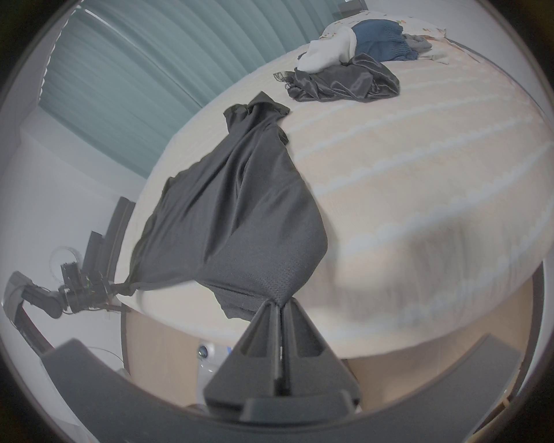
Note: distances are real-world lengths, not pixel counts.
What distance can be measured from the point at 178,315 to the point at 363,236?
0.30m

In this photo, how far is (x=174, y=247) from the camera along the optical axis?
266 mm

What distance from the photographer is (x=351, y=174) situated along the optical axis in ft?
0.50

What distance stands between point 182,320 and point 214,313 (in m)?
0.09

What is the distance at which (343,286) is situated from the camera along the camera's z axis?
116mm

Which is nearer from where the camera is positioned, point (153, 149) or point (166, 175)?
point (166, 175)

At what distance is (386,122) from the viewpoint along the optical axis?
5.97 inches

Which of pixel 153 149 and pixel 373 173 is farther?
pixel 153 149

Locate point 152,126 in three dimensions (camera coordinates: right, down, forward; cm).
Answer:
(-147.5, -112.7, 125.6)

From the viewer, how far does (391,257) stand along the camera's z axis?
0.343 ft

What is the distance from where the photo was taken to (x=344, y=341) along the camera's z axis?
98 mm

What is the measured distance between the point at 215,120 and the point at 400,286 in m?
0.73

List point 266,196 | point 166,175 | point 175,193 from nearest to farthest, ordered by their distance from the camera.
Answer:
1. point 266,196
2. point 175,193
3. point 166,175

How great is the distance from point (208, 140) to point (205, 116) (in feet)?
1.51

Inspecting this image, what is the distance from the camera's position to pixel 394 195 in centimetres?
12.1

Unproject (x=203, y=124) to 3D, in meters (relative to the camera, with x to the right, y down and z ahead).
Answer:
(-0.370, -0.490, 0.624)

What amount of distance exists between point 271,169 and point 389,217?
0.502 feet

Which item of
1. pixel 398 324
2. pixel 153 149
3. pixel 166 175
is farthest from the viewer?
pixel 153 149

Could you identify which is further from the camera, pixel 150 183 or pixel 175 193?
pixel 150 183

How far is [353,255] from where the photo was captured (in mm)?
122

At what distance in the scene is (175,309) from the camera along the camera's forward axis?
0.21 m

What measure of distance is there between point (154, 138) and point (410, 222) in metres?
2.35

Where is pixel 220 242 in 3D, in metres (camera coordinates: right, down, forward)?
(-0.079, 0.029, 0.200)
